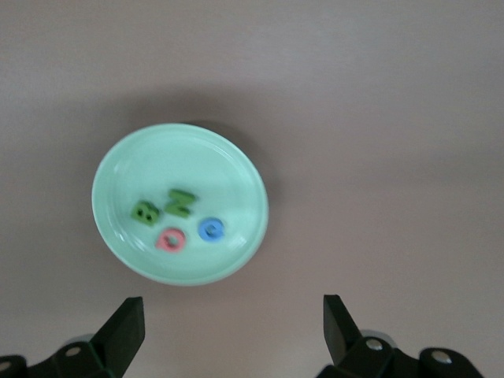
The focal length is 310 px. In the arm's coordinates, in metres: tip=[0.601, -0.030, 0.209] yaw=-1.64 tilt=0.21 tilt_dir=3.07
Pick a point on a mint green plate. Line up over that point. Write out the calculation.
Mint green plate: at (161, 157)
Spot straight below the gripper: (242, 184)
Gap right in the image ~ -0.092 m
Gap up in the image ~ 0.034 m
Image right, in the arm's axes = (cos(yaw), sin(yaw)) = (cos(-1.64), sin(-1.64)) = (-0.069, -0.998)
Image up, in the arm's axes = (-sin(yaw), cos(yaw)) = (0.998, -0.069)
Move = gap right * image right + gap up * image up = -0.092 * (-0.069, -0.998) + 0.034 * (0.998, -0.069) = (0.040, 0.089) m
New position = tip + move = (0.601, -0.030) + (0.040, 0.089) = (0.641, 0.059) m
Distance to move = sqrt(0.040**2 + 0.089**2) = 0.098 m
Lined up to begin with (within 0.02 m)? 0.098 >= 0.02, so no
